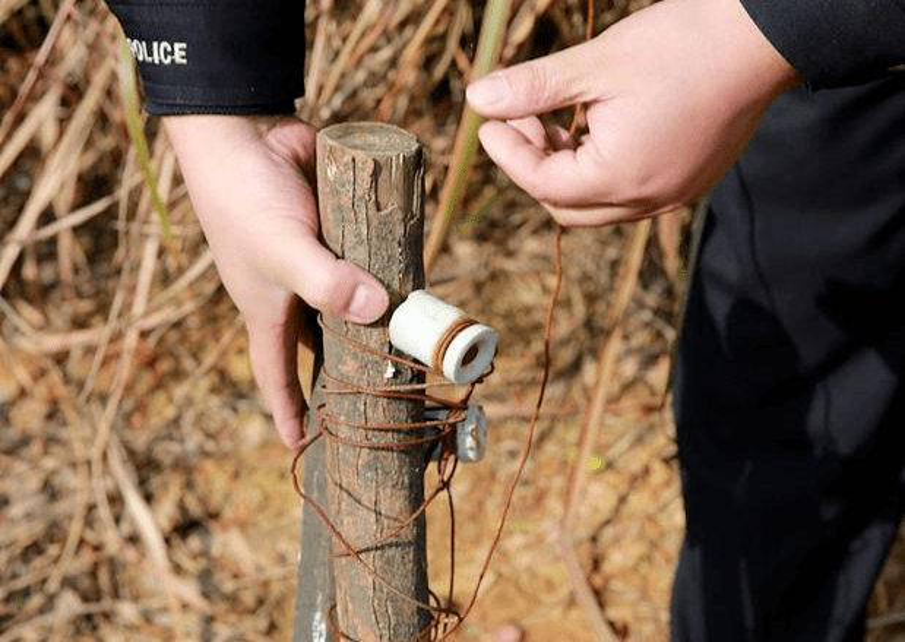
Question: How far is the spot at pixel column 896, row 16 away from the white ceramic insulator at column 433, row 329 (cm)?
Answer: 24.3 centimetres

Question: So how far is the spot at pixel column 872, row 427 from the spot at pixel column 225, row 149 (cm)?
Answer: 47.3 centimetres

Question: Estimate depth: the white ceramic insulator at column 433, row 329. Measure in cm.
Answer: 82.9 centimetres

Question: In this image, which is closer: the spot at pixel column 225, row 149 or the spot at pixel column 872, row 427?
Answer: the spot at pixel column 225, row 149

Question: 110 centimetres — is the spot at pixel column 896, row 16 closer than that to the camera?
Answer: yes

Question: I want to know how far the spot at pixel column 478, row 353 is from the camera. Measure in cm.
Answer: 84.1 centimetres

